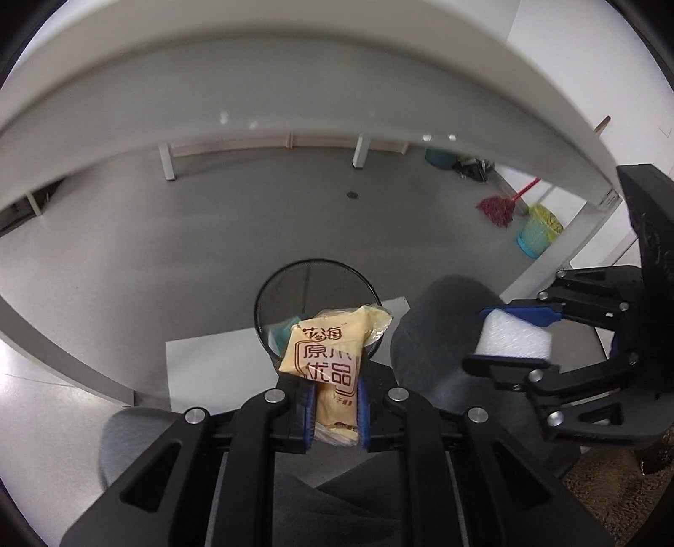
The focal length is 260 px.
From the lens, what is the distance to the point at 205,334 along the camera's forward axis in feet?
2.295

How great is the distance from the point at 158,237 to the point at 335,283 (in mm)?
790

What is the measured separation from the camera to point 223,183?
111.6 centimetres

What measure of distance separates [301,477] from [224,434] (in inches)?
25.53

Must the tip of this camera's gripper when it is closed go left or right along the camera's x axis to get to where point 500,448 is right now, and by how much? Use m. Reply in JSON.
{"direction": "right", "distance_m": 0.048}

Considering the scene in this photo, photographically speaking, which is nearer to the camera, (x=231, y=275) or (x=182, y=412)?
(x=182, y=412)

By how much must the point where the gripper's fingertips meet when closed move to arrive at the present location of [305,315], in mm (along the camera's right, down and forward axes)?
(-90, 68, 616)

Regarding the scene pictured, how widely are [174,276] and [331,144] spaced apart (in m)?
1.202

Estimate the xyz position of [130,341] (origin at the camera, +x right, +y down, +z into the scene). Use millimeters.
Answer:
(-659, 194, 623)

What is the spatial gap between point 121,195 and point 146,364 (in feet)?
3.243

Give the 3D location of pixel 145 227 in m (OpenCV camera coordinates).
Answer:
(-0.829, -0.229, 0.886)

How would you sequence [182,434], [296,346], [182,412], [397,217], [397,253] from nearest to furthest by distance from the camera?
[182,434] < [296,346] < [182,412] < [397,253] < [397,217]

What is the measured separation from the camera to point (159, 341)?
2.131 feet

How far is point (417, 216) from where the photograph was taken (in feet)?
3.994

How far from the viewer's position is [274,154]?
4.361 feet

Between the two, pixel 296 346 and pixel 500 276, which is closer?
pixel 296 346

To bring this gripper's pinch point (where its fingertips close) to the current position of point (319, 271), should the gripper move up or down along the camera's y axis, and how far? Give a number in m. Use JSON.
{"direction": "up", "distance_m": 0.056}

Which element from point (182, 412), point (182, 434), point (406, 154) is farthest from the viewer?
point (406, 154)

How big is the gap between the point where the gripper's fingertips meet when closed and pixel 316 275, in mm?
468

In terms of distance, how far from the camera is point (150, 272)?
30.58 inches

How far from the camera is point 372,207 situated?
46.71 inches

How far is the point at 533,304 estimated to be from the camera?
0.135 meters

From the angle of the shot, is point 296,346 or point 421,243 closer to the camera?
point 296,346

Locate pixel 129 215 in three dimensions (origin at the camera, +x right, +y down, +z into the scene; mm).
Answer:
(-978, -308, 911)

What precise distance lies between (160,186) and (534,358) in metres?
1.481

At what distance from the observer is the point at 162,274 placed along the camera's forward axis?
0.782 m

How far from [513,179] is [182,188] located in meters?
2.331
